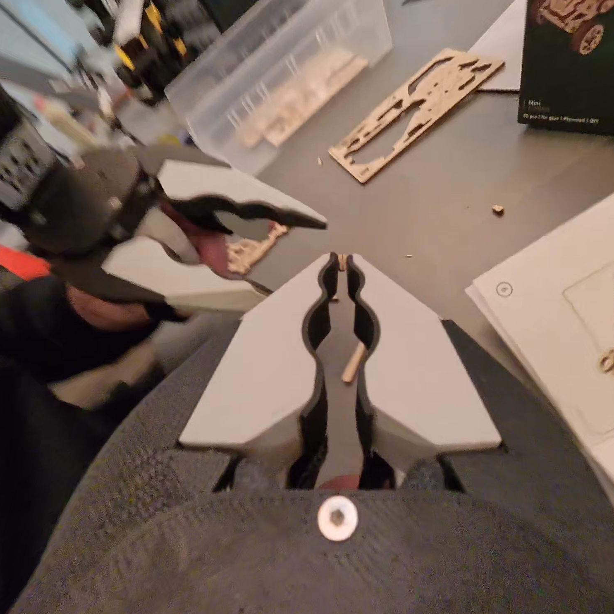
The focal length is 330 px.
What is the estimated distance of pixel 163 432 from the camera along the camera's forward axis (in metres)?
0.07

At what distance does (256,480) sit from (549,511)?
48 millimetres

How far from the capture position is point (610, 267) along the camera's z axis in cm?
12.1

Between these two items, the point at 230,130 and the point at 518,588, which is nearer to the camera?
the point at 518,588

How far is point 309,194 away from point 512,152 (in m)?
0.20

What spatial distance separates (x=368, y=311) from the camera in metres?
0.10

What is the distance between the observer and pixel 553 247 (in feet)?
0.41

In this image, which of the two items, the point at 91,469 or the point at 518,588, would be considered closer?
the point at 518,588

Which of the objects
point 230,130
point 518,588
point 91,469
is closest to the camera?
point 518,588

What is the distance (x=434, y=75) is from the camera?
1.043 ft

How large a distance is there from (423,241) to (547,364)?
12.9 cm

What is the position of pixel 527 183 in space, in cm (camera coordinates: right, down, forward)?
(15.3, -8.5, 21.0)

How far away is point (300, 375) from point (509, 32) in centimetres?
40.8

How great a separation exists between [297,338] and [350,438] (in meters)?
0.14

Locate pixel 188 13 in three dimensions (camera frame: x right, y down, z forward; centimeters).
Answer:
(-21.3, -54.3, 61.0)

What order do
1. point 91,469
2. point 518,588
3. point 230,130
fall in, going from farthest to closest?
point 230,130
point 91,469
point 518,588

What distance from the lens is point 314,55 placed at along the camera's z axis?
1.250ft

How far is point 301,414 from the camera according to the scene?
0.232ft

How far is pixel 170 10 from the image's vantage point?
66.0cm

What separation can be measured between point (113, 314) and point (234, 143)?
0.848 feet

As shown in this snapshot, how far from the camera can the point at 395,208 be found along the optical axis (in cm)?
27.1

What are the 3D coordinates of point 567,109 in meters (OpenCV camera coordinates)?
(0.172, -0.131, 0.194)

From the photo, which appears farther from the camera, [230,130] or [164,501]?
[230,130]
